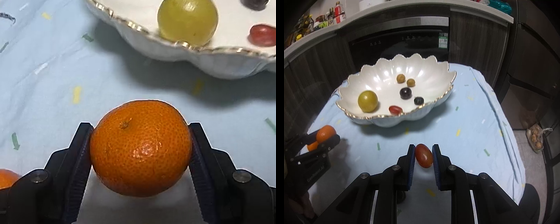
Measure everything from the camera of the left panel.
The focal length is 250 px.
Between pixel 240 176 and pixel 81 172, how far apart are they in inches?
2.22

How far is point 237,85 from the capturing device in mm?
184

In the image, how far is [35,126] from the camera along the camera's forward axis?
18.3 centimetres

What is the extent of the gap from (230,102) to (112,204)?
110mm

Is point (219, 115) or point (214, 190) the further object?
point (219, 115)

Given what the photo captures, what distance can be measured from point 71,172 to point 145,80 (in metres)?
0.124

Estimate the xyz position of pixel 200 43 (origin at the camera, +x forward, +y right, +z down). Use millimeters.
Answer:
(182, 48, -51)

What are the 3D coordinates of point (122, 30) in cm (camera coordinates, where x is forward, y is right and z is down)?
(14.5, -0.9, -4.8)

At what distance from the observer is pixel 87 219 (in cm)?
14.7

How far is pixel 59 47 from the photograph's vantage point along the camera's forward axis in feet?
0.729

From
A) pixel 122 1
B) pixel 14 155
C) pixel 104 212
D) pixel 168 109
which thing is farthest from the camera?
pixel 122 1

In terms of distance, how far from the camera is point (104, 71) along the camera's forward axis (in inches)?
8.03

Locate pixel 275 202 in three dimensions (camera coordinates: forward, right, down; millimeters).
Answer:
(71, 45, 32)

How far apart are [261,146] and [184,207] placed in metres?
0.066

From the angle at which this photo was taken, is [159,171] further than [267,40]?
No

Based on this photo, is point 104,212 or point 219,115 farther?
point 219,115

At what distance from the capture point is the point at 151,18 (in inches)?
8.61

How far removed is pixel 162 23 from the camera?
0.588 feet

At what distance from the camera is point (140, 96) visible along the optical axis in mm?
189

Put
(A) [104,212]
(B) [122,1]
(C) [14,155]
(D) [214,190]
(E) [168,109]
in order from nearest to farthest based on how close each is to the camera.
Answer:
(D) [214,190] < (E) [168,109] < (A) [104,212] < (C) [14,155] < (B) [122,1]

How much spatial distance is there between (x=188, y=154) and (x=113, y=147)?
0.030 metres

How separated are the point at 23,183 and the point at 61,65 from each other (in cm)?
15.3

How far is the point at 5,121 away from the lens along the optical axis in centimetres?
18.7
